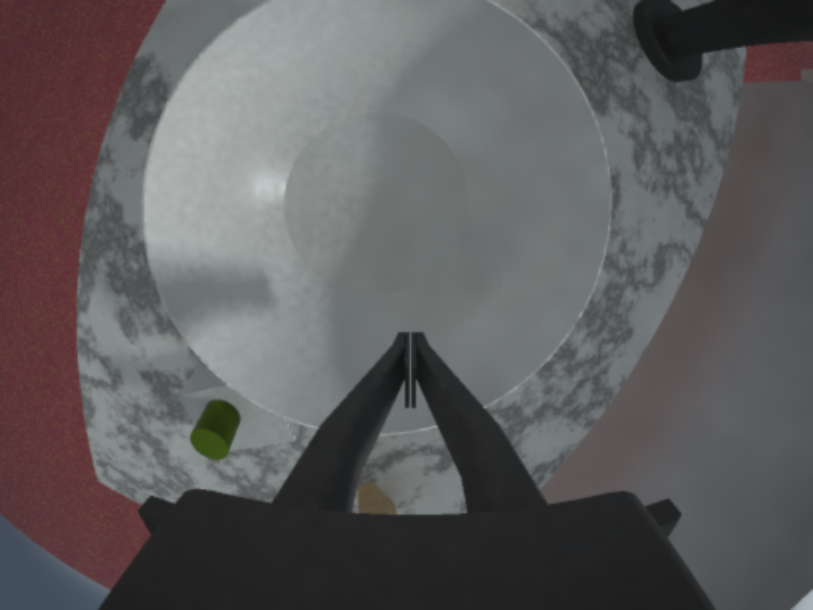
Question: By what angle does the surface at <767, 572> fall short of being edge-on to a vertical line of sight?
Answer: around 0°

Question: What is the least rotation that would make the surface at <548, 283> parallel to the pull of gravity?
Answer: around 21°

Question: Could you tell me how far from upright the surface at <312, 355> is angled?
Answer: around 33°

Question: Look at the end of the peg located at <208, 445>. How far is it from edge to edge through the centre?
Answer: around 1.1 inches

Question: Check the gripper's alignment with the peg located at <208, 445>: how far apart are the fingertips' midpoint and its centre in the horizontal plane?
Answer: around 5.9 inches

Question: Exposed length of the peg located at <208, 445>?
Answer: around 1.3 inches

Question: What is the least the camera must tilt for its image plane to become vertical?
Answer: around 68°

